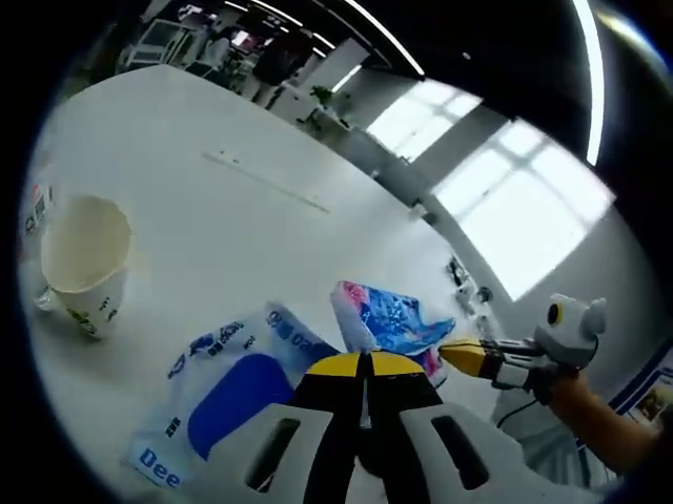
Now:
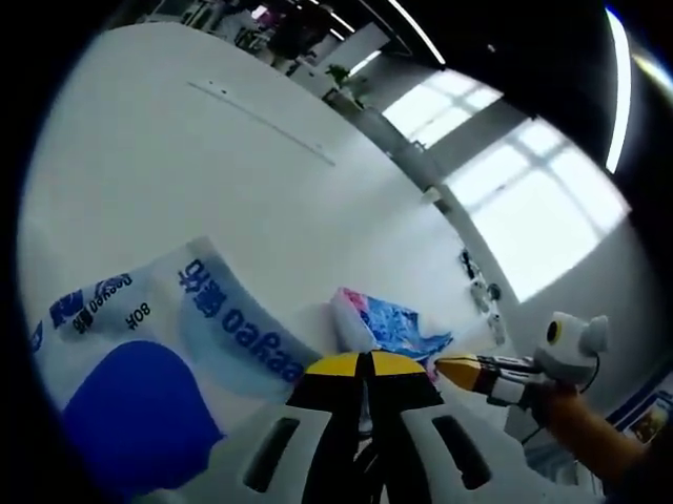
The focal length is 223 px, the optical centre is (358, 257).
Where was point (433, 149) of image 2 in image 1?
[418, 162]
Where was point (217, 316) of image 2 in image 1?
[288, 335]
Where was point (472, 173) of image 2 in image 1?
[457, 181]
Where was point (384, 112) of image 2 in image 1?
[368, 129]
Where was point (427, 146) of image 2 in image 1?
[412, 159]
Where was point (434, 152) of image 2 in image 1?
[419, 164]
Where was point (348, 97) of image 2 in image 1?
[332, 117]
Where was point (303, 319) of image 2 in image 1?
[326, 333]
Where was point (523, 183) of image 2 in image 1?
[507, 185]
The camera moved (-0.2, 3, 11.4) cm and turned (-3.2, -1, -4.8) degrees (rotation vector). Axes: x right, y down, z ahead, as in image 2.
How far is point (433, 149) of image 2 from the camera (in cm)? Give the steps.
Same point in image 1: (418, 162)
Lens distortion: too large to triangulate
Estimated depth: about 269.8 cm
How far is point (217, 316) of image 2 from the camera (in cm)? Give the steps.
Same point in image 1: (288, 335)
Lens distortion: too large to triangulate
Estimated depth: about 8.7 cm
